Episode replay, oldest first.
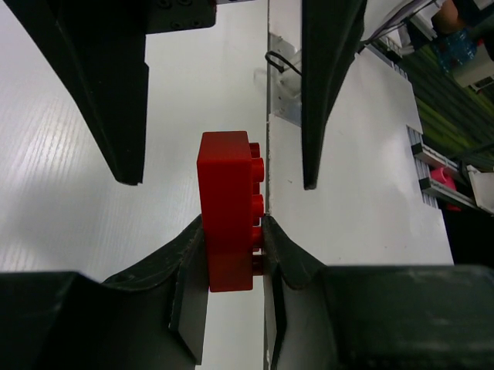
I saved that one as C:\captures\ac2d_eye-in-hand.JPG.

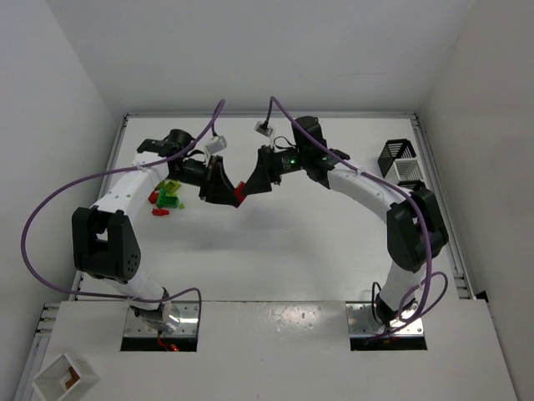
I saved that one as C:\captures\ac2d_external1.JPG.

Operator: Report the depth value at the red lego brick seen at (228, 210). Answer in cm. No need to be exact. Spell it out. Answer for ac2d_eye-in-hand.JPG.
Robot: Twelve centimetres
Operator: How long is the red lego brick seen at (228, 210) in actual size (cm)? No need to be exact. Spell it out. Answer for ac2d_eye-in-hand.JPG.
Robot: Seven centimetres
